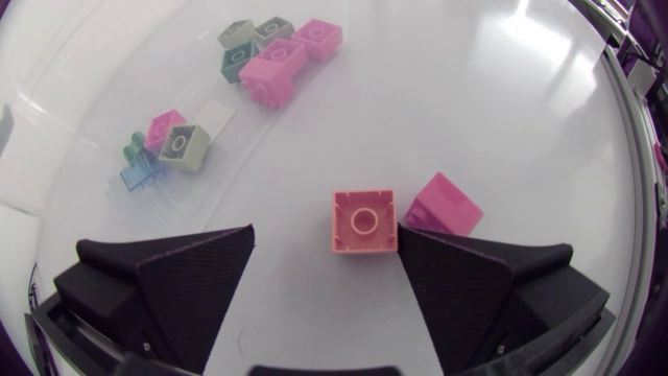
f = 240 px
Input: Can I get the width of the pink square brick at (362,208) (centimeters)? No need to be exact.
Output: roughly 3 cm
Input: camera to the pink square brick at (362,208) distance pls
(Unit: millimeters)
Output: roughly 115 mm
